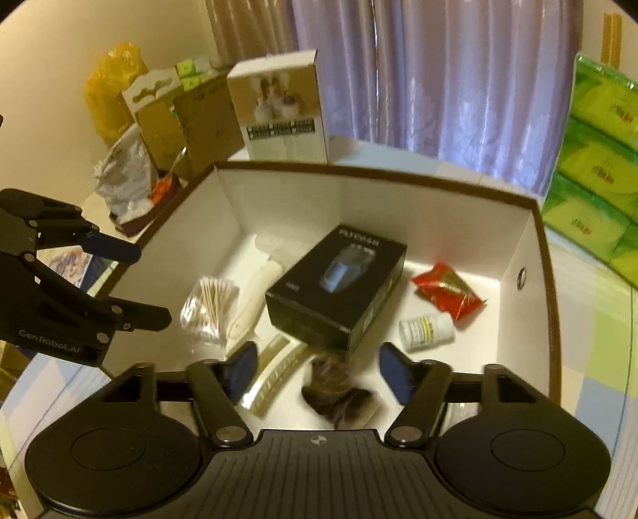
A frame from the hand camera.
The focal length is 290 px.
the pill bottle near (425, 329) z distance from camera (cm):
24.9
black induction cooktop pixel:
Not in frame.
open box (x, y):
(534, 256)
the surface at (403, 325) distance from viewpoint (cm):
25.7
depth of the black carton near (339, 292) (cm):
23.8
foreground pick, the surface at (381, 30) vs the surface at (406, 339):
surface at (406, 339)
